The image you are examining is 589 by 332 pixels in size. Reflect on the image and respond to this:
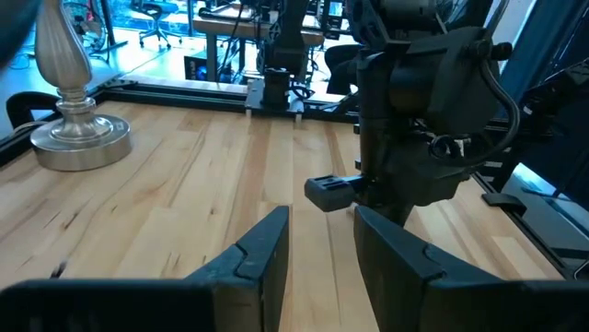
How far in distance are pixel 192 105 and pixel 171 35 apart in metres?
3.77

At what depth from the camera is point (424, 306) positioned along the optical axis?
0.06 m

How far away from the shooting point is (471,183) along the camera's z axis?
49.7cm

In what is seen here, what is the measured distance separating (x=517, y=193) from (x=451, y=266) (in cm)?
250.5

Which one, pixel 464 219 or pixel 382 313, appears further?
pixel 464 219

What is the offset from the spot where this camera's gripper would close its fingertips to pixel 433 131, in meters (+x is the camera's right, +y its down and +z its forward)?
(0.097, -0.048, 0.122)

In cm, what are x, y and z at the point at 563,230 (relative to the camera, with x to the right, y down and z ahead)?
(160.1, 36.6, 176.6)

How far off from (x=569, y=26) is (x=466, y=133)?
2633 mm

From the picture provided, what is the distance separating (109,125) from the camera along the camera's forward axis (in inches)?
17.87

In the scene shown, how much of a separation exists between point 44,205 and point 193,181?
0.17 metres

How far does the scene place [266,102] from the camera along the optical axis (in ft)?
2.10

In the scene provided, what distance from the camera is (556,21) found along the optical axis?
208.2cm

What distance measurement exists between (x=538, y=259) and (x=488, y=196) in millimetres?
115

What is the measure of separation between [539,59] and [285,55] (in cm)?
250.1

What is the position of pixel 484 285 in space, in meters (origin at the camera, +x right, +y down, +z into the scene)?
(0.028, 0.017, 0.044)

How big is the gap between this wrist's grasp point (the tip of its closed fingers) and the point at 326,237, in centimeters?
25.8

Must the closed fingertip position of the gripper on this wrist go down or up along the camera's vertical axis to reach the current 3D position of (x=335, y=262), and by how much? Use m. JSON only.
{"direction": "down", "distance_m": 0.084}

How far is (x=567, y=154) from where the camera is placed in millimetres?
2012

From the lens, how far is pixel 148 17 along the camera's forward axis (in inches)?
145.77

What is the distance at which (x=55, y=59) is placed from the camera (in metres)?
0.37

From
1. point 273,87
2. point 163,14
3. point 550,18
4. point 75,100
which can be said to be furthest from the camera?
point 163,14

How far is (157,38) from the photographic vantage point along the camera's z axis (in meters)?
3.81

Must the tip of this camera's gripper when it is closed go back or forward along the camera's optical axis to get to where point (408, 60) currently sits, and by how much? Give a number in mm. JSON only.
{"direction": "forward", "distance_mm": 122}

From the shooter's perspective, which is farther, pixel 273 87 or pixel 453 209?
pixel 273 87

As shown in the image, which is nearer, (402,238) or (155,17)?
(402,238)

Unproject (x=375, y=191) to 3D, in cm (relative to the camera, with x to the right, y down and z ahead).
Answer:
(8.1, 2.3, 30.4)

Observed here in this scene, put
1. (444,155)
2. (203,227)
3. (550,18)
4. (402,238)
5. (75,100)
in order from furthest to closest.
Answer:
(550,18) > (75,100) > (203,227) > (444,155) > (402,238)
